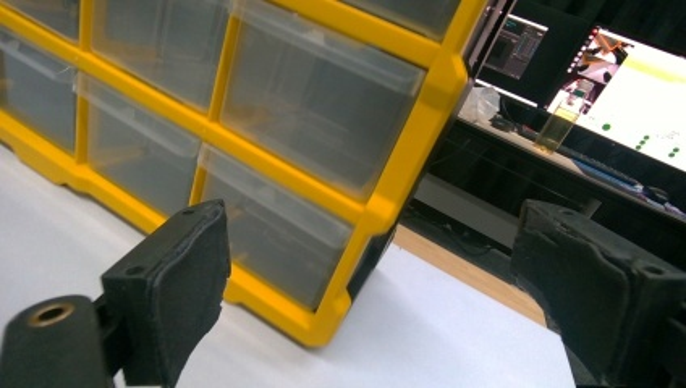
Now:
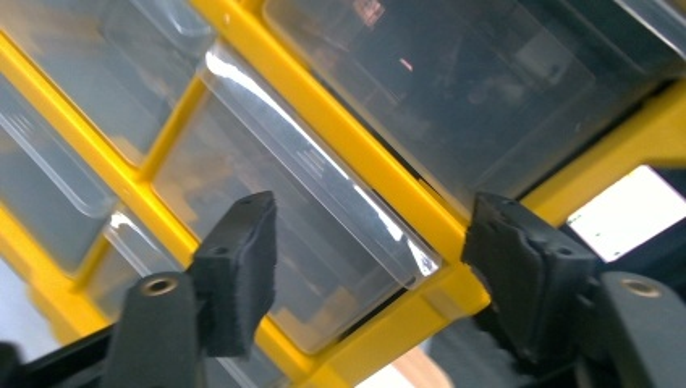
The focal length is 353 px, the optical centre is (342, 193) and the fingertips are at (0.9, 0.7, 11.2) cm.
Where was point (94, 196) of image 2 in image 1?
[185, 142]
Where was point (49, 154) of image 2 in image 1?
[149, 125]
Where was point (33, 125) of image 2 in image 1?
[134, 109]
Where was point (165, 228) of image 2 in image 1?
[239, 148]
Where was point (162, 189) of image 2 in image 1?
[228, 122]
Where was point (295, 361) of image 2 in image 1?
[353, 207]
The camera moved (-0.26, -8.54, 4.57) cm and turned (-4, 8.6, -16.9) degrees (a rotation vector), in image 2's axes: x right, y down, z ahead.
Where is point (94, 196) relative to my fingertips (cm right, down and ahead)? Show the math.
Same point in image 1: (185, 142)
Lens distortion: small
Corrected for the turn = (185, 142) rotated by (4, -8.6, 16.9) degrees = (142, 55)
Disparity in y = 55 - 196 = -141 px
Pixels from centre = 55 - 193 = -138 px
Depth = (focal length * move down - pixels from centre * move ahead) / disparity = (353 * (-8.54) - (-138) * 4.57) / (-141) = (-3014.62 - (-630.66)) / (-141) = -2383.96 / (-141) = 16.9 cm
Right of the camera = (x - centre x) * depth / focal length = (94 - 342) * 16.9 / 353 = -11.9 cm
Down from the camera = (y - centre y) * depth / focal length = (196 - 193) * 16.9 / 353 = 0.1 cm
From the fingertips = (right, down, depth) - fingertips = (-11.9, 0.1, 16.9) - (0.9, 0.7, 11.2) = (-12.8, -0.6, 5.7) cm
Between the fingers? no
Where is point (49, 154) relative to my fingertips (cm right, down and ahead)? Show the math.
Same point in image 1: (149, 125)
Lens distortion: small
Corrected for the turn = (149, 125) rotated by (4, -8.6, 16.9) degrees = (105, 23)
Disparity in y = 23 - 154 = -131 px
Pixels from centre = 23 - 193 = -170 px
Depth = (focal length * move down - pixels from centre * move ahead) / disparity = (353 * (-8.54) - (-170) * 4.57) / (-131) = (-3014.62 - (-776.9)) / (-131) = -2237.72 / (-131) = 17.1 cm
Right of the camera ≈ -14.4 cm
Down from the camera ≈ -1.9 cm
From the fingertips = (right, down, depth) - fingertips = (-14.4, -1.9, 17.1) - (0.9, 0.7, 11.2) = (-15.3, -2.6, 5.9) cm
Between the fingers? no
